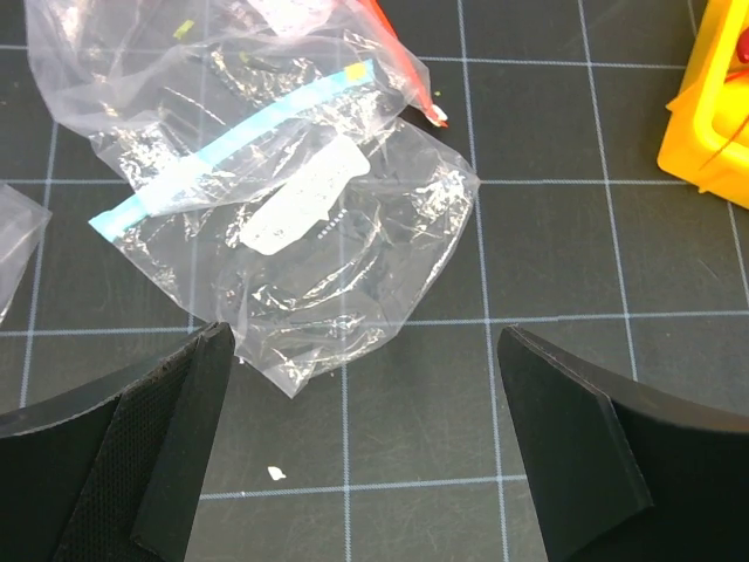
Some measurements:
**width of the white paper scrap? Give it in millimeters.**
39 mm

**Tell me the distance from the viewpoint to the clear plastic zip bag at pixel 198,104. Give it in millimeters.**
319 mm

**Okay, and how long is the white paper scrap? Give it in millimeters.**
105 mm

